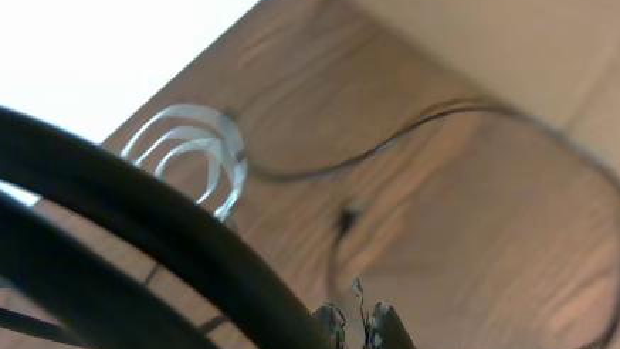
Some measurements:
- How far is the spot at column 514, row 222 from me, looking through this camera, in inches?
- 18.1 inches
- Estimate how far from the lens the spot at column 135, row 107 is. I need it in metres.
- 0.604 metres
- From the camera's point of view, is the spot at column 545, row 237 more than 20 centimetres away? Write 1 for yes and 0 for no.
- 1
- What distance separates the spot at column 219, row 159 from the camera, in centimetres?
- 56.7 centimetres
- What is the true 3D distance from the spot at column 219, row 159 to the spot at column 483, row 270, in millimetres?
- 327 millimetres
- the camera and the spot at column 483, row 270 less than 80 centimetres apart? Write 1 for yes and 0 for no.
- 1
